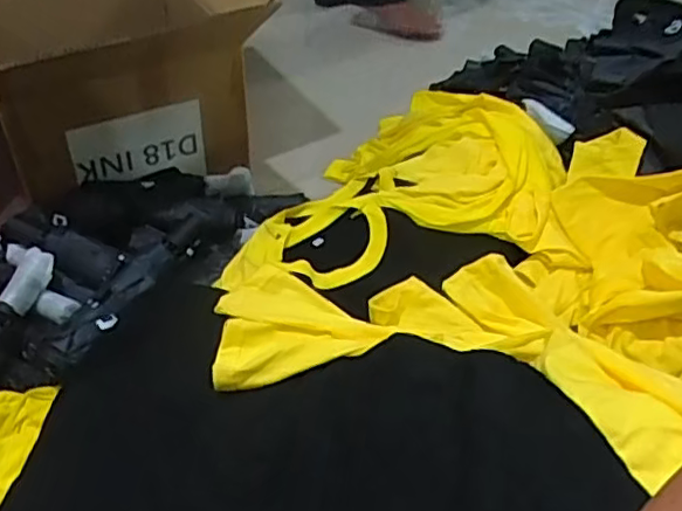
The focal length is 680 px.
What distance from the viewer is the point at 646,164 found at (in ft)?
2.828

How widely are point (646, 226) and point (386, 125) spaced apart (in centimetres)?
53.1

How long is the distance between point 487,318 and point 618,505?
0.371m

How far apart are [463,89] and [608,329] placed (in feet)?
1.638

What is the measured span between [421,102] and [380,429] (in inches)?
27.77

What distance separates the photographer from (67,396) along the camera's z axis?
2.557 ft

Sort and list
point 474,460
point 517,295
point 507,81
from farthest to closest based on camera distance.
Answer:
point 507,81
point 517,295
point 474,460

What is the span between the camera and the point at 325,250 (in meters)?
0.847

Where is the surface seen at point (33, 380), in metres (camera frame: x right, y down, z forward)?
(-0.371, 0.151, 0.809)

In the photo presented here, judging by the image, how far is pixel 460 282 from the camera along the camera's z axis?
0.827 m

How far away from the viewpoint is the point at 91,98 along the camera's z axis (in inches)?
38.71

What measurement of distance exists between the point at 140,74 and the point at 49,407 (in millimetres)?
469

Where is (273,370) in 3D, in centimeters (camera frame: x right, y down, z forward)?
(-6.5, 10.9, 64.3)

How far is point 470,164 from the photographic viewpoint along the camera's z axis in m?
0.937

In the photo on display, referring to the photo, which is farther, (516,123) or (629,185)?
(516,123)

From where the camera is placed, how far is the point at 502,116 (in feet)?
3.323

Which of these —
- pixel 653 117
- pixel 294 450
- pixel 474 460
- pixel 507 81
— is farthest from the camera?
pixel 507 81

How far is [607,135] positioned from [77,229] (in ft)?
2.383

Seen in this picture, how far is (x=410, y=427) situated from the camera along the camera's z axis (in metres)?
0.525

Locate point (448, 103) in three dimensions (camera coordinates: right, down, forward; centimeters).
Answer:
(17.3, -24.4, 110.7)

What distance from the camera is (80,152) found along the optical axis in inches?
39.12

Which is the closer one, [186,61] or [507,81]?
[186,61]

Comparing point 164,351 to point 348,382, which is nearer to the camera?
point 348,382
